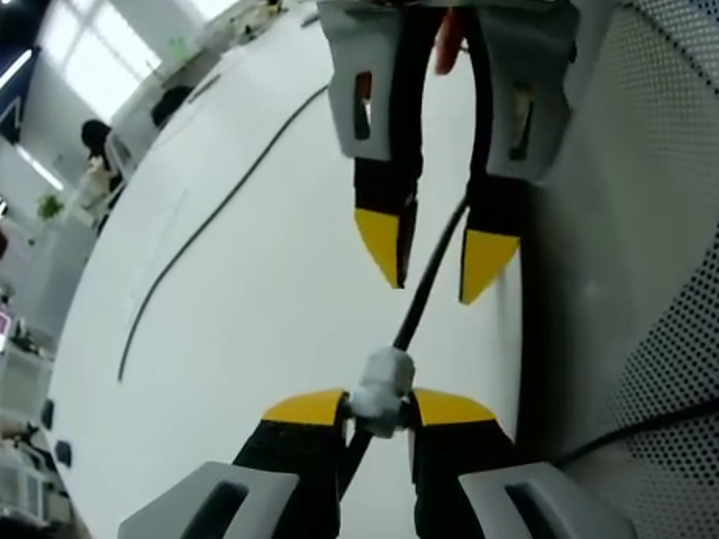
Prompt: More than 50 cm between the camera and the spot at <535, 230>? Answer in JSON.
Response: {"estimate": false}

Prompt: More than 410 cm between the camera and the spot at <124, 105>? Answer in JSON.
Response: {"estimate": false}

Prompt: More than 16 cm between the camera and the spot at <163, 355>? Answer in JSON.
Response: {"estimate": true}

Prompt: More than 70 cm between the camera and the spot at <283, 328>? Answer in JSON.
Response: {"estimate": false}

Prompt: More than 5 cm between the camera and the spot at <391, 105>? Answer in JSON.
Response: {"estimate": true}

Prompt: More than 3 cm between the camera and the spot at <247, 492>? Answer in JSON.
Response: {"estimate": true}

